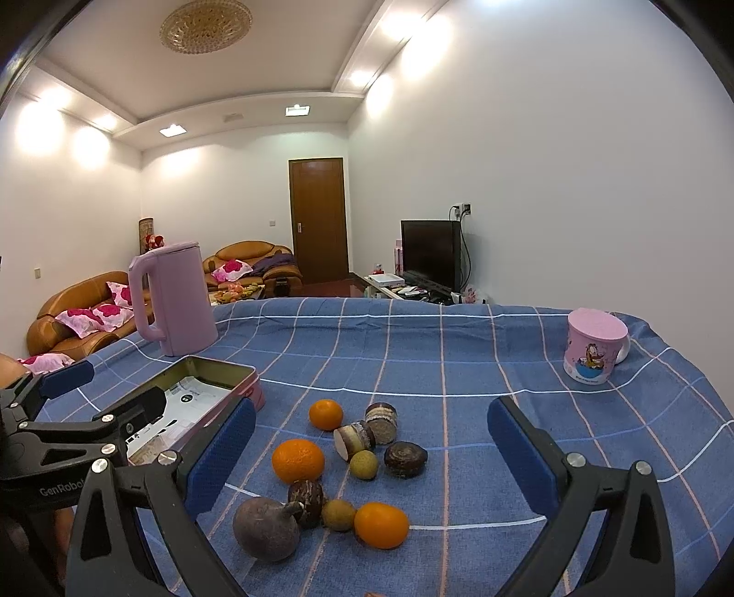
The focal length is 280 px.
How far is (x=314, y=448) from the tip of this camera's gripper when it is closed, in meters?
0.133

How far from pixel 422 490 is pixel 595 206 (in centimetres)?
117.2

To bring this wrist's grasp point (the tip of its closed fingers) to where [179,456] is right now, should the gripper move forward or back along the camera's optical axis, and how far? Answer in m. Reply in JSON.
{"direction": "back", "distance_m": 0.066}

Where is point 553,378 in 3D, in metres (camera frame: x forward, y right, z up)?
(0.339, 0.266, -0.090)

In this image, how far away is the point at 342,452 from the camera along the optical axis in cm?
24.0

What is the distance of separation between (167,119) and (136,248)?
6.695ft

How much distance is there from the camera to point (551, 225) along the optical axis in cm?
104.0

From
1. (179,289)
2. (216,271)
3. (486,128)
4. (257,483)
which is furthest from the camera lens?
(216,271)

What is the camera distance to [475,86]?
120.4 centimetres

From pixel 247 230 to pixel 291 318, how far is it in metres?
4.096

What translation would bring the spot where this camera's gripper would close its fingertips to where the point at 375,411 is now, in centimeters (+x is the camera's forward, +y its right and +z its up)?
(14.1, 0.5, -5.9)

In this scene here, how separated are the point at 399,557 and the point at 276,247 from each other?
4213 mm

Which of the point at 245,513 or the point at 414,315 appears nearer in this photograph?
the point at 245,513

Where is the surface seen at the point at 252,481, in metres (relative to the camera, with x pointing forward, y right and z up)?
(0.211, -0.108, -0.152)

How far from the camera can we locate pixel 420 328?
18.44 inches

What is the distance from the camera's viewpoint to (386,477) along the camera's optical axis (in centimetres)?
22.2

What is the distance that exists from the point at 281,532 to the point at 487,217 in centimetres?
168.6

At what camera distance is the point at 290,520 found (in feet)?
0.482

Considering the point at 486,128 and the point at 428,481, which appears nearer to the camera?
the point at 428,481

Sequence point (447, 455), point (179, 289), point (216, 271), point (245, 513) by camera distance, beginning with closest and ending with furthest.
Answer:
point (245, 513) < point (447, 455) < point (179, 289) < point (216, 271)

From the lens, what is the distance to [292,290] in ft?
11.073

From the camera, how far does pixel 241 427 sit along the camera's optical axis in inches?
3.70

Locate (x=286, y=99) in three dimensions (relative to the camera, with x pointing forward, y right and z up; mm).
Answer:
(2857, -1133, 2915)

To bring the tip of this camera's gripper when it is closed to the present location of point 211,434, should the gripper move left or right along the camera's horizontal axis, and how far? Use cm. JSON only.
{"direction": "left", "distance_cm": 5.4}

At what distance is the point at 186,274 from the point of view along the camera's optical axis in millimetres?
456

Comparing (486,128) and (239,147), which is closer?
(486,128)

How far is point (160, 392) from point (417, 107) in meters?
2.580
